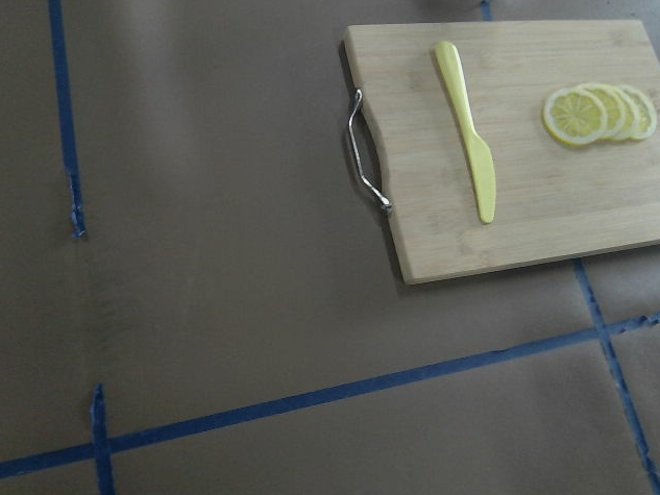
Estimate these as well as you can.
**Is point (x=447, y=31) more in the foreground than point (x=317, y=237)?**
no

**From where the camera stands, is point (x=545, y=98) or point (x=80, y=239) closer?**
point (x=80, y=239)

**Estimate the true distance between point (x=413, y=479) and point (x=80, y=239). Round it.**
around 12 inches

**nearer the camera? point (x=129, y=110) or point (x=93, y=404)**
point (x=93, y=404)

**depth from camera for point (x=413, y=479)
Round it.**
around 14 inches

